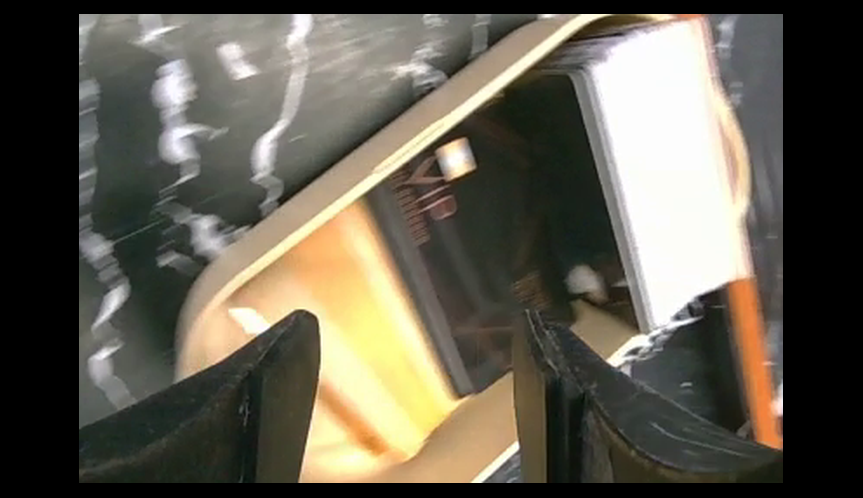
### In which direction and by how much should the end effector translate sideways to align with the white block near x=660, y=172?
right by 6.9 centimeters

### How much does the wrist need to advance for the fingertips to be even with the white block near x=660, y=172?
about 5.8 centimeters

